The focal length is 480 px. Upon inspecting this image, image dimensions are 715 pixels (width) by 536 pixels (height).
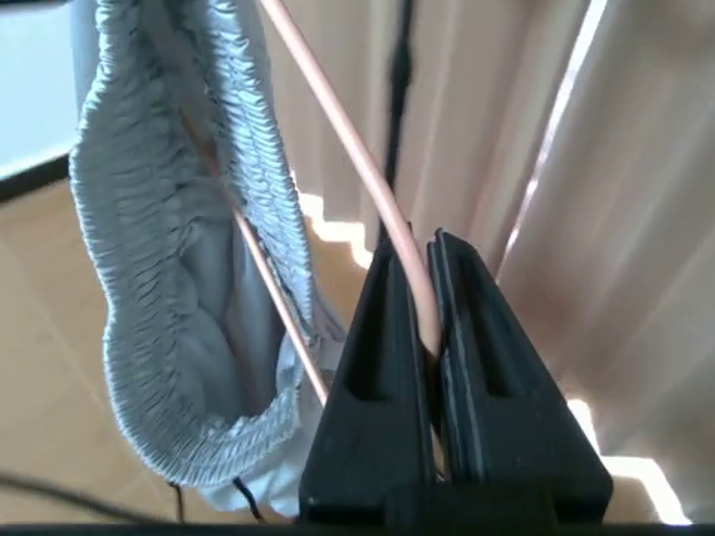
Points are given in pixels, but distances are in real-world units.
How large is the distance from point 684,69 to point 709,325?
401 millimetres

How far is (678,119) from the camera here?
1.918 feet

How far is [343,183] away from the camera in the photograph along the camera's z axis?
1182mm

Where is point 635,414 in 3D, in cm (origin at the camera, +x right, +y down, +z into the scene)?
(56.6, 29.9, 94.7)

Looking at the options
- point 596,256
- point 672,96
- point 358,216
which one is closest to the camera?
point 672,96

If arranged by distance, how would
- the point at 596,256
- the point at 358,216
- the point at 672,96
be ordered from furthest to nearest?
the point at 358,216
the point at 596,256
the point at 672,96

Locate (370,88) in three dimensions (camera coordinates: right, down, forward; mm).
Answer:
(24, -334, 905)

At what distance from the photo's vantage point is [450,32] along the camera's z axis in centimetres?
73.0

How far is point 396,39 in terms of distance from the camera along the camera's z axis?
796mm

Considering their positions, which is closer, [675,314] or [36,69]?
[675,314]

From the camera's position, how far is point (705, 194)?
610 millimetres

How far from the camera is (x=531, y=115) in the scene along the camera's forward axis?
72.8cm

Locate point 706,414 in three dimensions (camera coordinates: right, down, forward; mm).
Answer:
(619, 260, 814)

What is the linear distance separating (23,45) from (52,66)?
90 mm

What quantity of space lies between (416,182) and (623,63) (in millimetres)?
468

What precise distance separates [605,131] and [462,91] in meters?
0.235

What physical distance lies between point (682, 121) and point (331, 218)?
0.864m

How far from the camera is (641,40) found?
0.561 metres

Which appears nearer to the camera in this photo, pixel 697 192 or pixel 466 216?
pixel 697 192

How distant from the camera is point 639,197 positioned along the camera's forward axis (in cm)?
68.2

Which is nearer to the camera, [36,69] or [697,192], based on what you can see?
[697,192]

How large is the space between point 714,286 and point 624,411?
39.5cm

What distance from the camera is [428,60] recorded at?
2.586 ft
